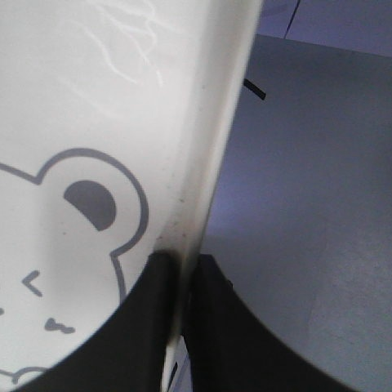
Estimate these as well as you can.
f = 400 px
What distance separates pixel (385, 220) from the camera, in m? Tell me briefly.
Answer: Looks like 1.065 metres.
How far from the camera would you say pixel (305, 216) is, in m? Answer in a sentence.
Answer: The depth is 1.086 metres.
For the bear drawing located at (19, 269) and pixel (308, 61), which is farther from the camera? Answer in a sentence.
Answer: The more distant is pixel (308, 61).
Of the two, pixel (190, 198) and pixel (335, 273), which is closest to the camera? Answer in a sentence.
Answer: I'd say pixel (190, 198).
